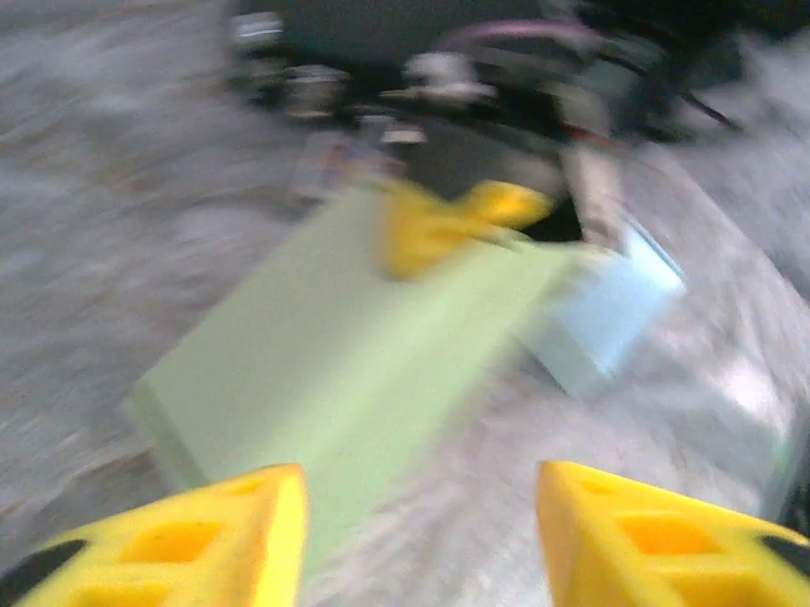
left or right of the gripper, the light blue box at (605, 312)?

Right!

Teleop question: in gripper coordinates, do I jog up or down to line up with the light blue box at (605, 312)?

Go down.

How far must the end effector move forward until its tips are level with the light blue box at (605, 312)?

That'd be 24.8 centimeters.

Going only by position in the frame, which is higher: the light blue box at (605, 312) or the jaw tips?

In the frame, the light blue box at (605, 312) appears higher than the jaw tips.

